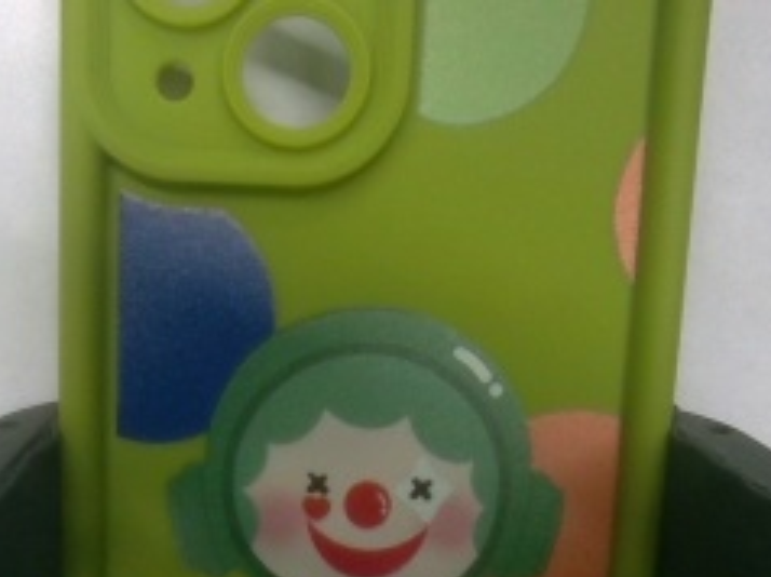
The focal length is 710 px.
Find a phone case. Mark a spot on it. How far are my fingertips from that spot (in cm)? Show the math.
Where the fingertips would meet: pixel (343, 429), depth ≈ 11.2 cm
Phone case: pixel (377, 205), depth ≈ 7.5 cm
Ahead = object depth - fingertip depth = 7.5 - 11.2 = -3.7 cm
Right of the fingertips ≈ 0.1 cm
Down from the fingertips ≈ -2.6 cm
Distance = sqrt(ahead^2 + right^2 + down^2) = sqrt((-3.7)^2 + 0.1^2 + (-2.6)^2) = 4.5 cm
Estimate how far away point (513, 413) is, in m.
0.079
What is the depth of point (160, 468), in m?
0.079
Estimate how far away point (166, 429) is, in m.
0.078
